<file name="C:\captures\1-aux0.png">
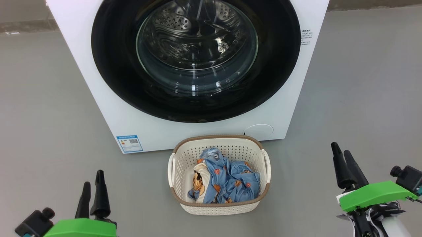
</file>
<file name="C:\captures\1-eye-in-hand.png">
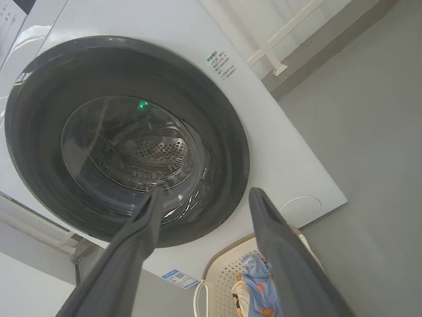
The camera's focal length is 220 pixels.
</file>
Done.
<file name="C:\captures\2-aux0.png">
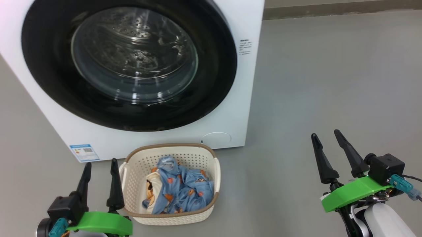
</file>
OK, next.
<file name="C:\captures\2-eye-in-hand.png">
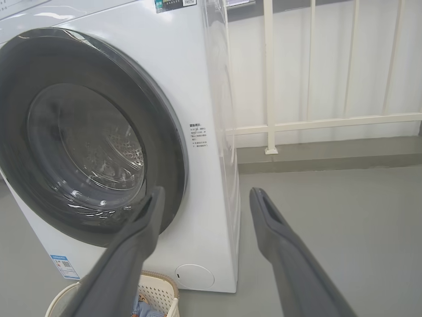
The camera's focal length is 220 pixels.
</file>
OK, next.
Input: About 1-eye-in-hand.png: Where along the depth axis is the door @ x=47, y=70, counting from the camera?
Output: 12.9 inches
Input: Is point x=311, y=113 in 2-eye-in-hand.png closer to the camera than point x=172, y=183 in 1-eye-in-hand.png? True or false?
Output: false
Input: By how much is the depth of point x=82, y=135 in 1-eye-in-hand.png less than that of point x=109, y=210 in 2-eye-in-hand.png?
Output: 3.2 inches
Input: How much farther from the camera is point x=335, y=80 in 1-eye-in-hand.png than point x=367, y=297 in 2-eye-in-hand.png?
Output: 17.1 inches
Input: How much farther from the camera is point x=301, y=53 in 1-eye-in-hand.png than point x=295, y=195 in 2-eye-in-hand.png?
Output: 8.1 inches
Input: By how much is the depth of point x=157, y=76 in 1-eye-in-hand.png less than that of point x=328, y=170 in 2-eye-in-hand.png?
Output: 33.7 inches
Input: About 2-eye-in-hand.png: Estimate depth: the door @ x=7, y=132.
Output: 18.2 inches
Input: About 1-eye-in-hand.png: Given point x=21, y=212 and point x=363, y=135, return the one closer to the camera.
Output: point x=363, y=135
